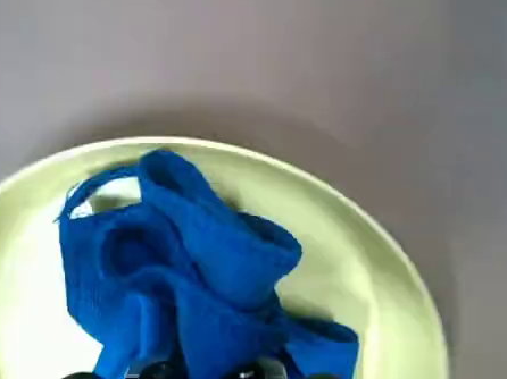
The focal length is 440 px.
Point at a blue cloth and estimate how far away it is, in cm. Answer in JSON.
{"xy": [173, 272], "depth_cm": 12.5}
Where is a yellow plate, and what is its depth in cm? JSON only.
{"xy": [1, 337], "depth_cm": 17.0}
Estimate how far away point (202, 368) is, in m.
0.113
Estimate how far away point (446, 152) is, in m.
0.142
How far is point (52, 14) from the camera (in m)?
0.138
